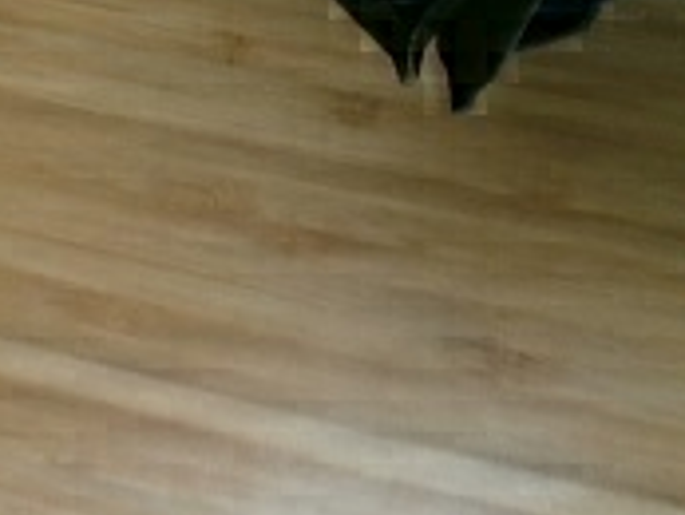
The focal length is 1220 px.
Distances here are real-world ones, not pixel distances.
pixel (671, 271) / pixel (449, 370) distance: 0.05 m
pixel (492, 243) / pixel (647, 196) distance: 0.03 m
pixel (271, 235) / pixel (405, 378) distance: 0.04 m
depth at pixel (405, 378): 0.25 m
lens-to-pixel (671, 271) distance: 0.25 m
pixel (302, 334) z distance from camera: 0.25 m
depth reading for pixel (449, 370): 0.25 m
